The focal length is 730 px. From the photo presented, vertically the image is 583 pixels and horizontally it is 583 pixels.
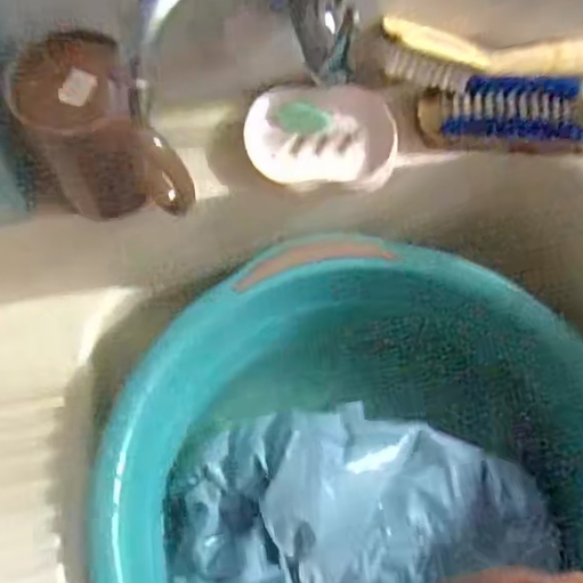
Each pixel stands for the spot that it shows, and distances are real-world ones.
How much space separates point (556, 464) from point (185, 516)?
281 mm

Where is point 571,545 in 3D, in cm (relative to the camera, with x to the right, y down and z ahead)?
(20.4, 18.5, 53.7)

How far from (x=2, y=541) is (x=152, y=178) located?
0.326 metres

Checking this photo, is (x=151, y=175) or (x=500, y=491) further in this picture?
(x=500, y=491)

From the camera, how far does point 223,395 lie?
0.591 metres

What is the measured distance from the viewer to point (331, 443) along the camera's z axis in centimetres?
55.2

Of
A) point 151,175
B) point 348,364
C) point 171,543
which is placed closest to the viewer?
point 151,175

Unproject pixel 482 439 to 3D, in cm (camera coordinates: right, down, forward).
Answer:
(15.0, 11.7, 57.9)

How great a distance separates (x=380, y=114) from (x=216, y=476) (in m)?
0.304

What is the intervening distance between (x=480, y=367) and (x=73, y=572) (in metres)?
0.335

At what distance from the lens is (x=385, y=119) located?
1.818 feet

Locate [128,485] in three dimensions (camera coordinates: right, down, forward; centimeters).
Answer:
(-11.5, 13.6, 51.7)

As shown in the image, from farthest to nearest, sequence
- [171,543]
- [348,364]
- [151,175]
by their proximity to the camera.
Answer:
[348,364]
[171,543]
[151,175]

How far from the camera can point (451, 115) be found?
0.552 meters

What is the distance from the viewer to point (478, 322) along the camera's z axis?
0.576 m

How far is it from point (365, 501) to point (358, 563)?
47mm

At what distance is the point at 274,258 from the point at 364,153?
0.359ft

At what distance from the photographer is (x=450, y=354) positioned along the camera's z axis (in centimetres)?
58.8

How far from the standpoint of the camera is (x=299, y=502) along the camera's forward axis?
533 mm

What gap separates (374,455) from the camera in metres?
0.545

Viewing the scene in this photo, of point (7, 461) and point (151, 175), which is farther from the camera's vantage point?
point (7, 461)

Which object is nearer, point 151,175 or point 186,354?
point 151,175

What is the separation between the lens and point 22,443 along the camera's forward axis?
636mm
